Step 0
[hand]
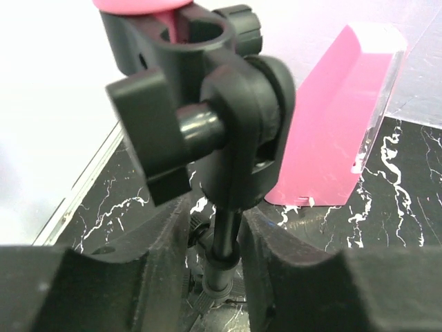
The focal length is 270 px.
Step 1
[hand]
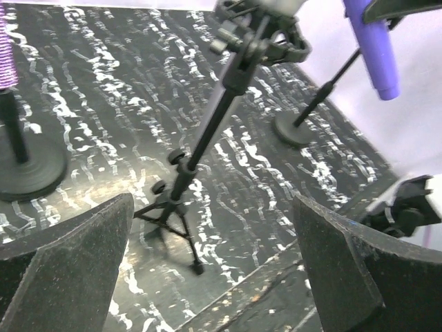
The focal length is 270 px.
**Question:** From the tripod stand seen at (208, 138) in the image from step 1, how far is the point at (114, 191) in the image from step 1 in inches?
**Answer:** about 9.3 inches

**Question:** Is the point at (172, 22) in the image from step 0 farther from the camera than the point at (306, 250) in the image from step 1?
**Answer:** nope

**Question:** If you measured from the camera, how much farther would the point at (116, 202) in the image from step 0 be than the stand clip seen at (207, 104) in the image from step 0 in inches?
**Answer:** about 11.0 inches

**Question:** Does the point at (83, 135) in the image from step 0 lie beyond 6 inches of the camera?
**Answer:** yep

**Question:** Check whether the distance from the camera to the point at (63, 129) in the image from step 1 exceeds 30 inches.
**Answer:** nope

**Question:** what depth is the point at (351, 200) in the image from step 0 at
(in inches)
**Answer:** about 13.6 inches

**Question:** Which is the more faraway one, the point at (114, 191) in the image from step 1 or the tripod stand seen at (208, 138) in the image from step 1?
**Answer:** the point at (114, 191) in the image from step 1

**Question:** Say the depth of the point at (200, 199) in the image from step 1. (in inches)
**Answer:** about 18.3 inches

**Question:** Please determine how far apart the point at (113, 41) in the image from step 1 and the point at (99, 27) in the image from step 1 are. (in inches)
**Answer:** about 2.0 inches

